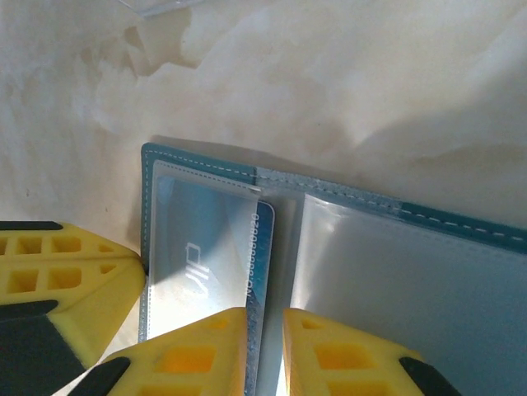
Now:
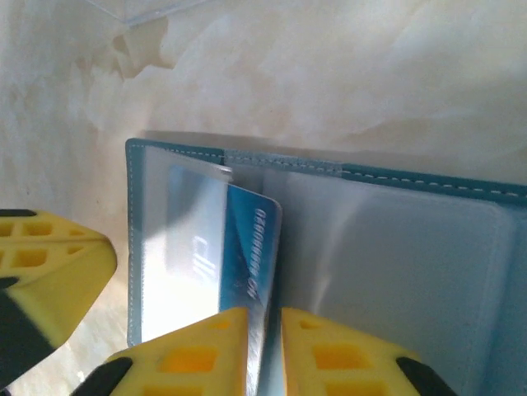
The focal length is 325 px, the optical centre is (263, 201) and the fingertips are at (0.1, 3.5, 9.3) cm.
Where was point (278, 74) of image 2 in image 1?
[330, 81]
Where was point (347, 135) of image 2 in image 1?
[415, 158]
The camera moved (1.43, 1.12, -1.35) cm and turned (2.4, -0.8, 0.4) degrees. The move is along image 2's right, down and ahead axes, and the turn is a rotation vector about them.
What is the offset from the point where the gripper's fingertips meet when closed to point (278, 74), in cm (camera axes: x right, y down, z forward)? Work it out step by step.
In image 1: (330, 81)
Lens distortion: small
Corrected for the turn = (330, 81) rotated by (-2.4, 0.8, -0.4) degrees = (333, 95)
Parallax in x = 333 − 278 = 55 px
Pixels from centre = 333 − 263 = 70 px
Depth = (focal length × move right − pixels from centre × move ahead) ÷ parallax = (325 × 1.43 − 70 × (-1.35)) ÷ 55 = (464.75 − (-94.5)) ÷ 55 = 559.25 ÷ 55 = 10.2 cm
Right of the camera = (x − centre x) × depth ÷ focal length = (278 − 263) × 10.2 ÷ 325 = 0.5 cm
Down from the camera = (y − centre y) × depth ÷ focal length = (74 − 201) × 10.2 ÷ 325 = -4.0 cm
From the fingertips = (right, down, depth) − fingertips = (0.5, -4.0, 10.2) − (0.1, 3.5, 9.3) = (0.4, -7.5, 0.9) cm
Would the fingertips close on that exact spot? no
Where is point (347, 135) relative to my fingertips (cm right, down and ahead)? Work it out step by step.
In image 1: (415, 158)
Lens distortion: small
Corrected for the turn = (415, 158) rotated by (-2.4, 0.8, -0.4) degrees = (420, 170)
Parallax in x = 420 − 347 = 73 px
Pixels from centre = 420 − 263 = 157 px
Depth = (focal length × move right − pixels from centre × move ahead) ÷ parallax = (325 × 1.43 − 157 × (-1.35)) ÷ 73 = (464.75 − (-211.95)) ÷ 73 = 676.7 ÷ 73 = 9.3 cm
Right of the camera = (x − centre x) × depth ÷ focal length = (347 − 263) × 9.3 ÷ 325 = 2.4 cm
Down from the camera = (y − centre y) × depth ÷ focal length = (135 − 201) × 9.3 ÷ 325 = -1.9 cm
From the fingertips = (right, down, depth) − fingertips = (2.4, -1.9, 9.3) − (0.1, 3.5, 9.3) = (2.3, -5.4, 0.0) cm
Would the fingertips close on that exact spot? no
